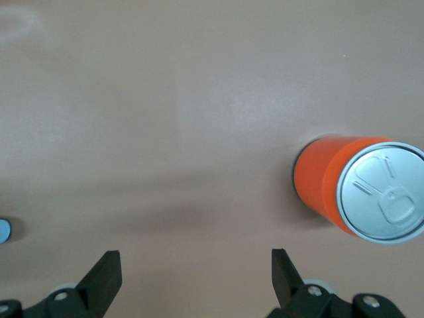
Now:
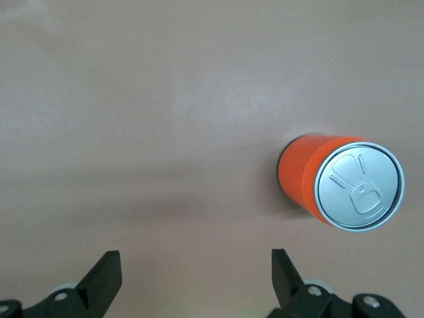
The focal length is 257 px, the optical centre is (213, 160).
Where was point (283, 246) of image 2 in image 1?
[304, 259]
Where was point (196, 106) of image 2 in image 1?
[202, 114]
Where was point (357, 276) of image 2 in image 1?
[390, 290]
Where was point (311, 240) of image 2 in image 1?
[335, 251]
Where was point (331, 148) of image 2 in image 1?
[353, 151]
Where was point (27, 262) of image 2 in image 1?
[36, 286]
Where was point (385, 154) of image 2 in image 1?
[416, 155]
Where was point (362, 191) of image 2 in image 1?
[392, 197]
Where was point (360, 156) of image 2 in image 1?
[386, 158]
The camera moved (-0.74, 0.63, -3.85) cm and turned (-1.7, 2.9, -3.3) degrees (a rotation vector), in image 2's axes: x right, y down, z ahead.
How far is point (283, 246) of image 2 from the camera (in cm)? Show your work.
In image 1: (304, 259)
Lens distortion: small
Corrected for the turn = (304, 259) rotated by (1.7, -2.9, 3.3) degrees = (283, 253)
Shift in y = 253 − 246 = 7 px, too small to triangulate
Estimated depth ≈ 68.1 cm
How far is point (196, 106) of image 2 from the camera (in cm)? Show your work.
In image 1: (202, 114)
Lens distortion: small
Corrected for the turn = (202, 114) rotated by (1.7, -2.9, 3.3) degrees = (192, 105)
Shift in x = 192 − 196 = -4 px, too small to triangulate
Estimated depth ≈ 63.1 cm
